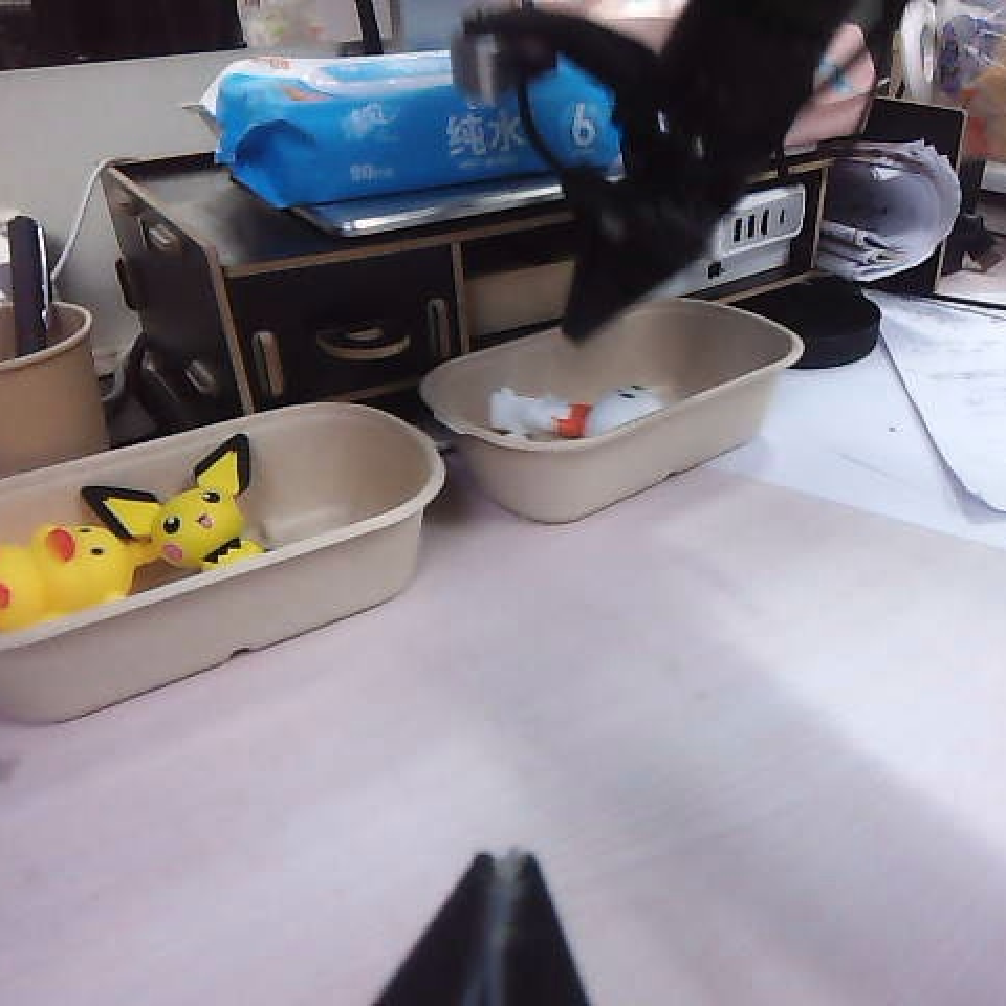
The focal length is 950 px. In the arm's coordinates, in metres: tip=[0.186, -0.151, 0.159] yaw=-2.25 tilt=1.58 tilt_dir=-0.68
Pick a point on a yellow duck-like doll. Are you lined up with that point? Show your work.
Yellow duck-like doll: at (34, 577)
Spot straight below the gripper: below the image
Error right in the image ≈ -0.195 m
Error up in the image ≈ 0.214 m
Image right, in the arm's axes = (cos(yaw), sin(yaw)) = (cos(-2.25), sin(-2.25)) = (-0.628, -0.778)
Image up, in the arm's axes = (-sin(yaw), cos(yaw)) = (0.778, -0.628)
Move = error right * image right + error up * image up = -0.195 * (-0.628, -0.778) + 0.214 * (0.778, -0.628) = (0.289, 0.017) m
Target = tip + move = (0.186, -0.151) + (0.289, 0.017) = (0.475, -0.134) m
Distance to move = sqrt(0.289^2 + 0.017^2) = 0.289 m
Lined up (within 0.02 m)? 0.289 >= 0.02, so no
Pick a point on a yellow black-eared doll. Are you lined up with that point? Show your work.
Yellow black-eared doll: at (198, 522)
Spot straight below the gripper: below the image
Error right in the image ≈ -0.148 m
Error up in the image ≈ 0.243 m
Image right, in the arm's axes = (cos(yaw), sin(yaw)) = (cos(-2.25), sin(-2.25)) = (-0.628, -0.778)
Image up, in the arm's axes = (-sin(yaw), cos(yaw)) = (0.778, -0.628)
Move = error right * image right + error up * image up = -0.148 * (-0.628, -0.778) + 0.243 * (0.778, -0.628) = (0.282, -0.037) m
Target = tip + move = (0.186, -0.151) + (0.282, -0.037) = (0.468, -0.188) m
Distance to move = sqrt(0.282^2 + (-0.037)^2) = 0.284 m
Lined up (within 0.02 m)? 0.284 >= 0.02, so no
